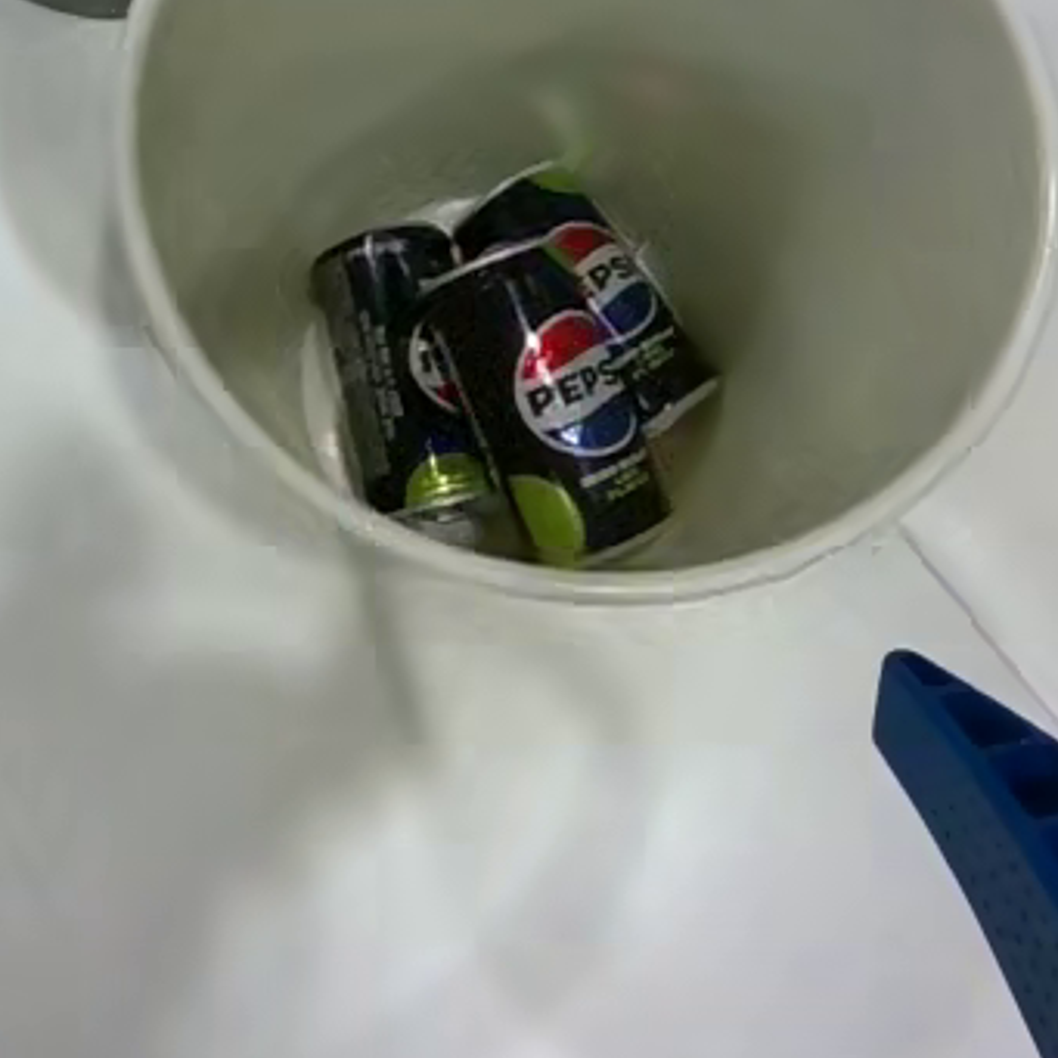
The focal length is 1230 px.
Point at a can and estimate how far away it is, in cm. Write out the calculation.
Location: (550, 398)
Opposite edges: (487, 258), (618, 550)
Size in pixels = √((618 − 487)² + (550 − 258)²) = 320 px
True size ≈ 10.2 cm
Distance from the camera = focal length × true size / size in pixels = 1230 × 10.2 / 320 = 39.2 cm
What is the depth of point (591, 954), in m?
0.42
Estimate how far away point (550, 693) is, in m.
0.45
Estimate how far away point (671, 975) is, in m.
0.42
